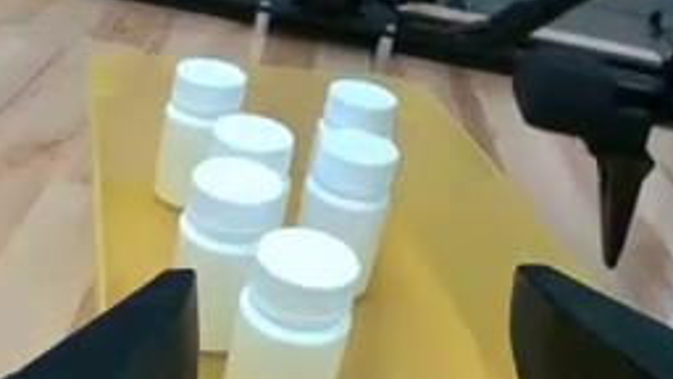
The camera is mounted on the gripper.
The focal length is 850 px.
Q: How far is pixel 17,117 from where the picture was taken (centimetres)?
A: Close to 48.4 centimetres.
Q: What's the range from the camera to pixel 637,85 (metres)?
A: Depth: 0.403 metres.
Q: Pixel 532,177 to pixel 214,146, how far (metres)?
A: roughly 0.281 metres
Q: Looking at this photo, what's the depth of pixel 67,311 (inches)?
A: Roughly 13.6 inches.
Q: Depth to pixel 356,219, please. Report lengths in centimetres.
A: Roughly 40.5 centimetres.
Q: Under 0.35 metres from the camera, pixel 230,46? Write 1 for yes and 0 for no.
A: 0
